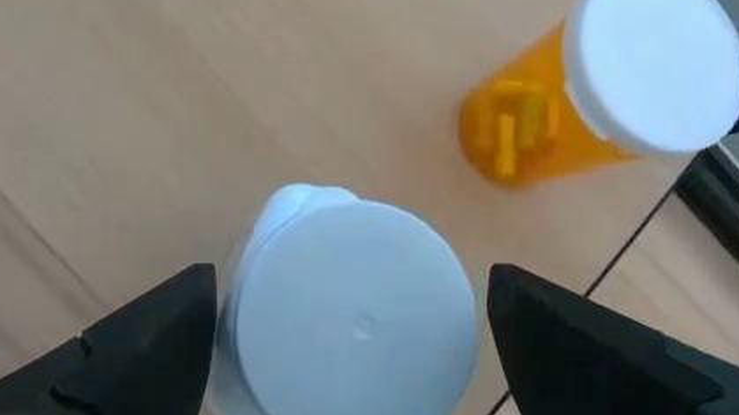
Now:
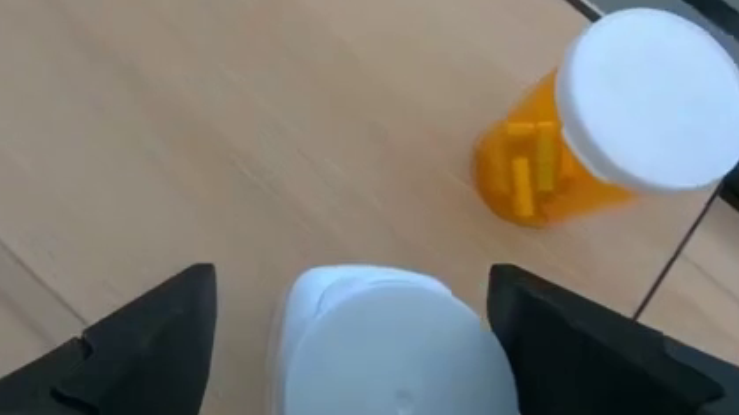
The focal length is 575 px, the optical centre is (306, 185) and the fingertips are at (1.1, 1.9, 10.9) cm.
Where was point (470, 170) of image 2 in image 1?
[453, 126]
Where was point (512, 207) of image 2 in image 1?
[493, 164]
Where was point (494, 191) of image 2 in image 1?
[478, 147]
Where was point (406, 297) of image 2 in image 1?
[383, 220]
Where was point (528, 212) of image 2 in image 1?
[508, 170]
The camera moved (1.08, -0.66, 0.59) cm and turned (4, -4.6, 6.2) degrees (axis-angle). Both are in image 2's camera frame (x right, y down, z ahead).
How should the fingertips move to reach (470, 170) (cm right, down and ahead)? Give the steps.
Same point in image 1: (453, 126)
Lens distortion: small
With the camera's turn undone = (453, 126) rotated by (-4, 4.6, -6.2) degrees = (497, 147)
Shift in x = 497 − 470 = 27 px
Pixels from centre = 497 − 306 = 191 px
Depth = (focal length × move right − pixels from centre × move ahead) / shift = (575 × 1.08 − 191 × 0.59) / 27 = (621 − 112.69) / 27 = 508.31 / 27 = 18.8 cm
Right of the camera = (x − centre x) × depth / focal length = (470 − 306) × 18.8 / 575 = 5.4 cm
Down from the camera = (y − centre y) × depth / focal length = (170 − 185) × 18.8 / 575 = -0.5 cm
From the fingertips = (right, down, depth) − fingertips = (5.4, -0.5, 18.8) − (1.1, 1.9, 10.9) = (4.3, -2.4, 7.9) cm
Between the fingers? no
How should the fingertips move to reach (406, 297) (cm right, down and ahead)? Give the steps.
Same point in image 1: (383, 220)
Lens distortion: small
With the camera's turn undone = (383, 220) rotated by (-4, 4.6, -6.2) degrees = (437, 250)
Shift in y = 250 − 297 = -47 px
Pixels from centre = 250 − 185 = 65 px
Depth = (focal length × move down − pixels from centre × move ahead) / shift = (575 × (-0.66) − 65 × 0.59) / (-47) = (-379.5 − 38.35) / (-47) = -417.85 / (-47) = 8.9 cm
Right of the camera = (x − centre x) × depth / focal length = (406 − 306) × 8.9 / 575 = 1.5 cm
Down from the camera = (y − centre y) × depth / focal length = (297 − 185) × 8.9 / 575 = 1.7 cm
From the fingertips = (right, down, depth) − fingertips = (1.5, 1.7, 8.9) − (1.1, 1.9, 10.9) = (0.4, -0.2, -2.0) cm
Between the fingers? yes
